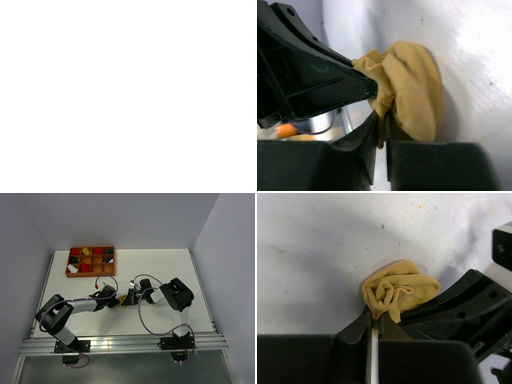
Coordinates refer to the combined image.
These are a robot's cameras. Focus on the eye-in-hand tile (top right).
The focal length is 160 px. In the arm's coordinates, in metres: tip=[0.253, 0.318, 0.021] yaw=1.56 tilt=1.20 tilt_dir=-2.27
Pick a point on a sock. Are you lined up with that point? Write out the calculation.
Sock: at (416, 91)
Where the gripper would land, going straight down: (392, 112)
Error right in the image ~ 0.053 m
Error up in the image ~ 0.033 m
Image right, in the arm's axes = (cos(yaw), sin(yaw)) = (cos(1.56), sin(1.56)) = (0.011, 1.000)
Image up, in the arm's axes = (-sin(yaw), cos(yaw)) = (-1.000, 0.011)
Move = error right * image right + error up * image up = 0.053 * (0.011, 1.000) + 0.033 * (-1.000, 0.011) = (-0.032, 0.053) m
Target = tip + move = (0.253, 0.318) + (-0.032, 0.053) = (0.221, 0.371) m
Distance to move = sqrt((-0.032)**2 + 0.053**2) = 0.062 m
Lined up (within 0.02 m)? 0.062 >= 0.02, so no
